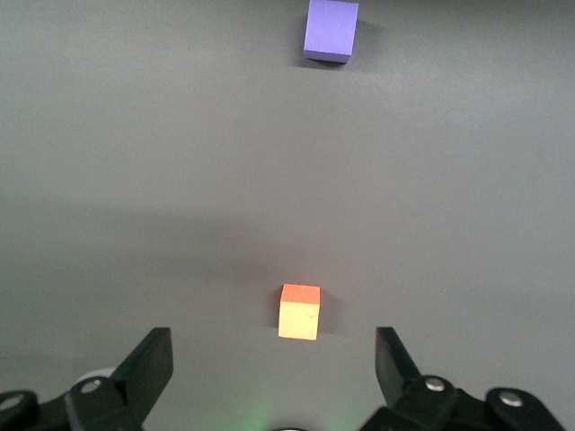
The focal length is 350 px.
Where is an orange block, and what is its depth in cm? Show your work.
Position in the image: (300, 300)
Opposite edges: (296, 337), (301, 286)
Apparent span = √((301 - 296)² + (337 - 286)²) = 51 px
Actual span ≈ 8.1 cm
Depth = focal length × actual span / apparent span = 350 × 8.1 / 51 = 55.6 cm
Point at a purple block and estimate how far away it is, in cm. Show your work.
Position in the image: (332, 20)
Opposite edges: (306, 27), (354, 33)
Apparent span = √((354 - 306)² + (33 - 27)²) = 48 px
Actual span ≈ 6.0 cm
Depth = focal length × actual span / apparent span = 350 × 6.0 / 48 = 43.8 cm
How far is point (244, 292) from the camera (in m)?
0.594
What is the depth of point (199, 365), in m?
0.637
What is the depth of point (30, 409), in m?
0.100
